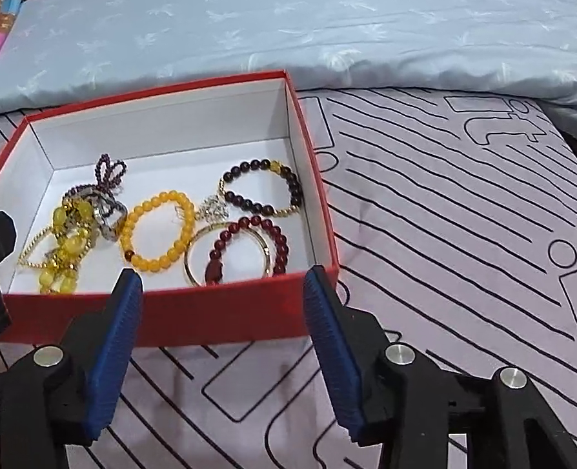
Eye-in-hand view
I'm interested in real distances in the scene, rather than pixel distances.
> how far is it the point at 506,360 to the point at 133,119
31.9 centimetres
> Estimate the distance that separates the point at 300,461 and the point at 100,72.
approx 40.2 centimetres
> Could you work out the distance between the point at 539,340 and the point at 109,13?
Approximately 63.9 centimetres.
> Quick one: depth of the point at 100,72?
The point at 100,72 sits about 36.8 centimetres away.
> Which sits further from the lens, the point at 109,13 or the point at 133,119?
The more distant is the point at 109,13.
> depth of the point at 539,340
Around 20.5 centimetres.
